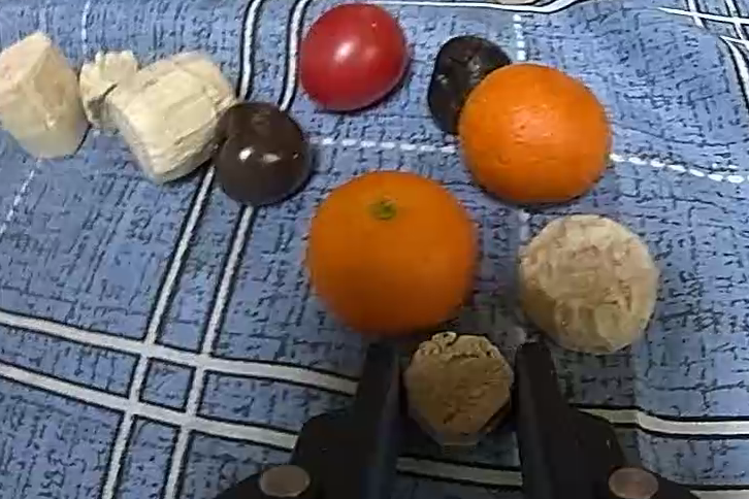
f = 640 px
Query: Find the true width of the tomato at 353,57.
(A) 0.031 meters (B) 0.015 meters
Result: A
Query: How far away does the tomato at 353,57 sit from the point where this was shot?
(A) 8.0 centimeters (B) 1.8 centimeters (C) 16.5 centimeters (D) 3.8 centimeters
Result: C
